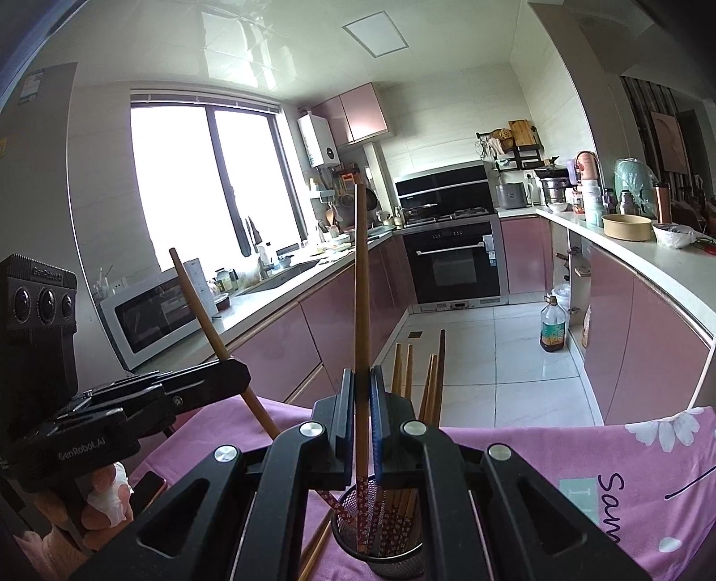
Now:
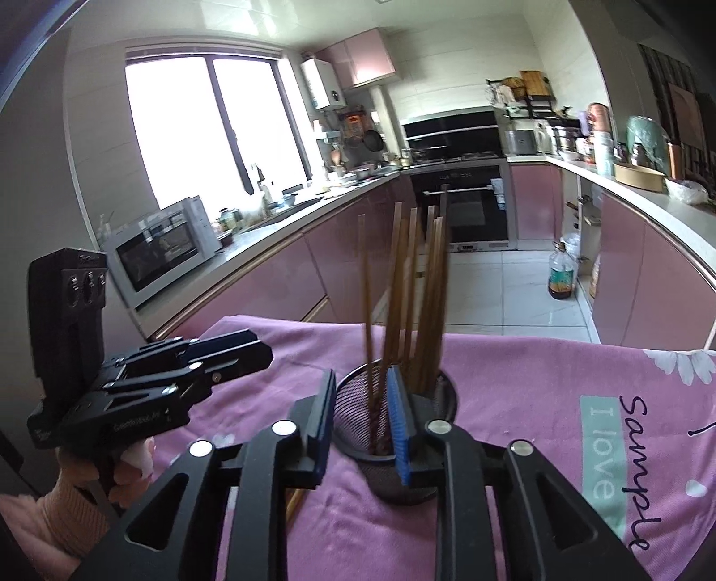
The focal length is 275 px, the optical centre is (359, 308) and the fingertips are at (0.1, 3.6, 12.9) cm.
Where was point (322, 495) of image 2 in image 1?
[328, 572]
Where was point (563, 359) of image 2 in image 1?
[546, 444]
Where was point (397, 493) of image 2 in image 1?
[394, 572]
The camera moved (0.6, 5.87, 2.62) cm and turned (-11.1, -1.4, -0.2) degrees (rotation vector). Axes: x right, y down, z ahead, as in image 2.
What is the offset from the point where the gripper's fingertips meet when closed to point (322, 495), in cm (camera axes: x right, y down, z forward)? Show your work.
In image 1: (328, 572)
Lens distortion: too large to triangulate
Depth ≈ 19.9 cm
Right of the camera ≈ -3.3 cm
Down from the camera ≈ 16.4 cm
From the fingertips = (right, down, depth) − fingertips = (-3.3, 16.4, 19.9) − (0.1, 3.6, 12.9) = (-3.4, 12.8, 7.0) cm
Between the fingers? no
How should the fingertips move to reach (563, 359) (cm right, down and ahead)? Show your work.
In image 1: (546, 444)
Lens distortion: too large to triangulate
Depth ≈ 23.1 cm
Right of the camera ≈ 21.9 cm
Down from the camera ≈ 5.4 cm
From the fingertips = (right, down, depth) − fingertips = (21.9, 5.4, 23.1) − (0.1, 3.6, 12.9) = (21.8, 1.8, 10.2) cm
Between the fingers? no
